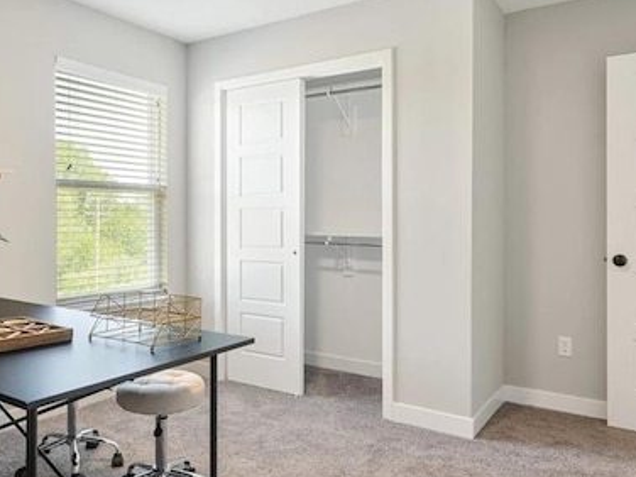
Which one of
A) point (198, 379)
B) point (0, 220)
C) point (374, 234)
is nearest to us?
point (198, 379)

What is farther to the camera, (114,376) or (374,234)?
(374,234)

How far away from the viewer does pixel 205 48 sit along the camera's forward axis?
13.7ft

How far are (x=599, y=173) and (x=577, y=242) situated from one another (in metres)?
0.44

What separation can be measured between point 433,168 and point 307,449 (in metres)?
1.69

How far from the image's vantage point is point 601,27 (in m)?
3.57

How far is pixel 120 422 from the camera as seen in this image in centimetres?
317

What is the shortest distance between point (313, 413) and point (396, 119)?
185cm

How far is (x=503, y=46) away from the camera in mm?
3814

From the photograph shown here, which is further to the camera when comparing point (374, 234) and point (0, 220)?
point (374, 234)

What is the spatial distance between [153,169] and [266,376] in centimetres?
170

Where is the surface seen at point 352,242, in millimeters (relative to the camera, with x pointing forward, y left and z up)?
(4444, -255, -31)

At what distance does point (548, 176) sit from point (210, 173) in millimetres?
2297

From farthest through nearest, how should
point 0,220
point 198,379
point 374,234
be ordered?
point 374,234 → point 0,220 → point 198,379

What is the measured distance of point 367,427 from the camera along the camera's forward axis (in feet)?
10.9

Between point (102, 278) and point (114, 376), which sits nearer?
point (114, 376)

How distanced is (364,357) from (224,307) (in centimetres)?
116

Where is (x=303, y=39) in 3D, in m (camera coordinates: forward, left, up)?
(3.72, 0.10, 1.32)

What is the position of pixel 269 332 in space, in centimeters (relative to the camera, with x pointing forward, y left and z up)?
(398, 35, -66)

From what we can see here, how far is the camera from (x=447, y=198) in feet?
10.7

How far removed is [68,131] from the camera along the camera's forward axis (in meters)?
3.39

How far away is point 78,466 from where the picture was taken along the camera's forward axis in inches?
101

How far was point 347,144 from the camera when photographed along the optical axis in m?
4.42
